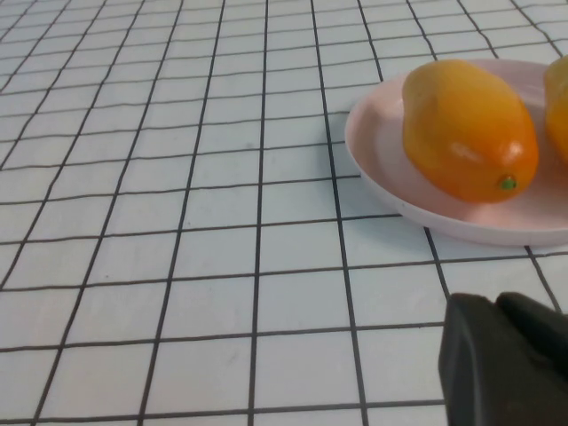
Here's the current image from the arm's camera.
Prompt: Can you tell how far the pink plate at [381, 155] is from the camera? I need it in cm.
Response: 36.1cm

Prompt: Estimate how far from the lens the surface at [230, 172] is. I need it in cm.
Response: 36.9cm

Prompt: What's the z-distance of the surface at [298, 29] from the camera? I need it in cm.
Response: 53.5cm

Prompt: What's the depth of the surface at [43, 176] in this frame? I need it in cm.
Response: 38.8cm

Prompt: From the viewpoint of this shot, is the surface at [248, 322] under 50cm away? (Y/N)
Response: Y

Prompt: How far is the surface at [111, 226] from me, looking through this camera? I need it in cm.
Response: 33.9cm

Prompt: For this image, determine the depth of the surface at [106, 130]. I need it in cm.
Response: 42.8cm

